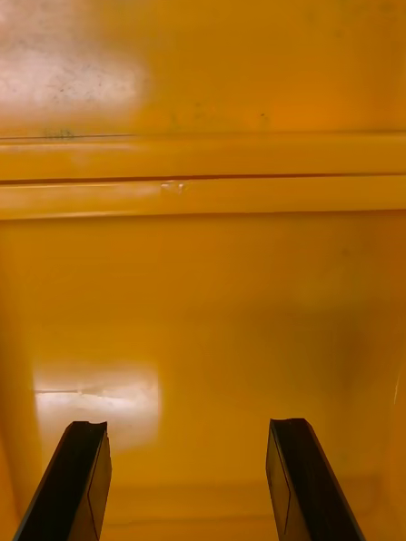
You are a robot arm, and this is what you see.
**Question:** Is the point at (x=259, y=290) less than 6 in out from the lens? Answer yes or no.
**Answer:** No

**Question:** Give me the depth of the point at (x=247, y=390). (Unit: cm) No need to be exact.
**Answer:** About 26 cm

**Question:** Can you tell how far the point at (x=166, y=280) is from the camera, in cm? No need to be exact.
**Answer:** About 23 cm

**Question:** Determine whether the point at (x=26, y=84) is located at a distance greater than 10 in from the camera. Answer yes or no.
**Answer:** No

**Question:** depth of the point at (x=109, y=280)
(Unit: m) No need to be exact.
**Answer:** About 0.23 m

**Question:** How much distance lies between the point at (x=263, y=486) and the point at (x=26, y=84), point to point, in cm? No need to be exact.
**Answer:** About 33 cm

